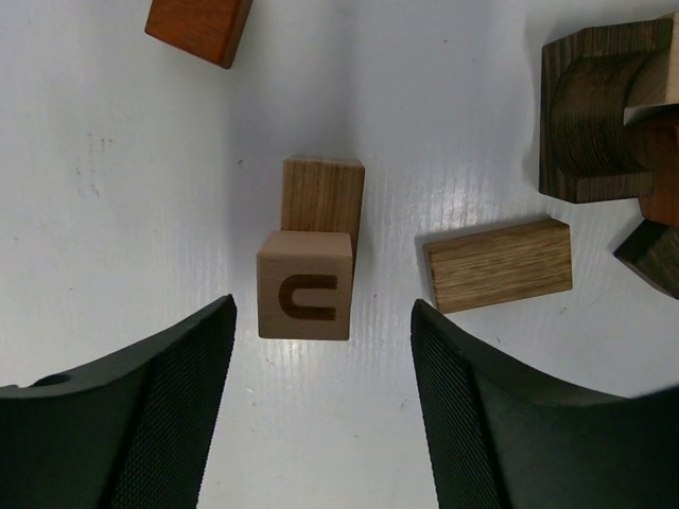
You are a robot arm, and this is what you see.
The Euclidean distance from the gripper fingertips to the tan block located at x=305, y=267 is 2.5 cm.
